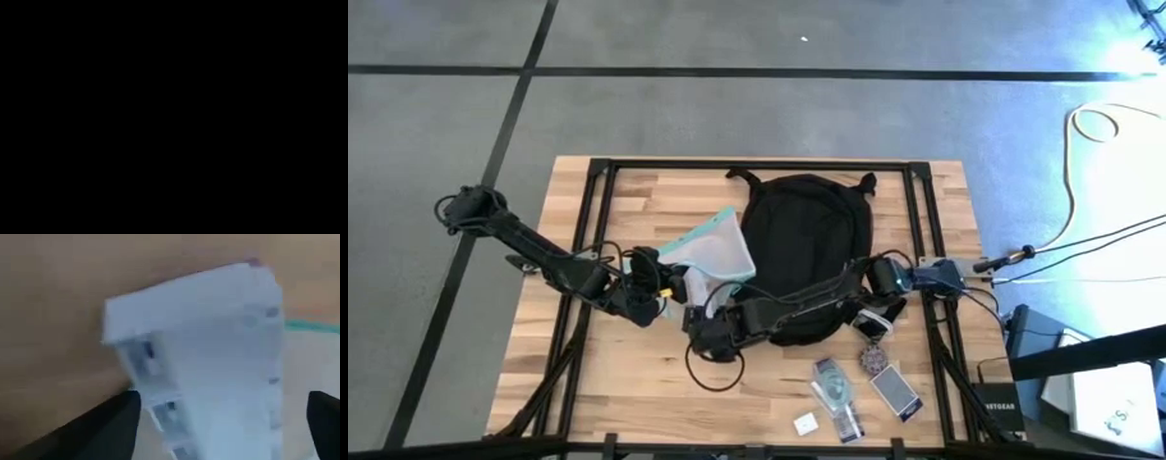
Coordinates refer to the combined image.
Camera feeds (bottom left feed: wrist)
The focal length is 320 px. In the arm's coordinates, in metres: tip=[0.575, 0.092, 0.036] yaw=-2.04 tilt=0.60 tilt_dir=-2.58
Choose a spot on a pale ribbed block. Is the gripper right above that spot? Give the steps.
Pale ribbed block: at (207, 362)
Where the gripper would land: (175, 351)
Error right in the picture ≈ -0.001 m
Error up in the picture ≈ 0.013 m (as if seen from straight overhead; perspective puts the point's pixel below the landing spot)
Picture right, in the arm's axes = (cos(yaw), sin(yaw)) = (cos(-2.04), sin(-2.04)) = (-0.452, -0.892)
Picture up, in the arm's axes = (-sin(yaw), cos(yaw)) = (0.892, -0.452)
Move = error right × picture right + error up × picture up = -0.001 × (-0.452, -0.892) + 0.013 × (0.892, -0.452) = (0.012, -0.005) m
Goal = tip + move = (0.575, 0.092) + (0.012, -0.005) = (0.587, 0.087) m
Distance to move = √(0.012² + (-0.005)²) = 0.013 m
Lined up (within 0.02 m)? 0.013 < 0.02, so yes
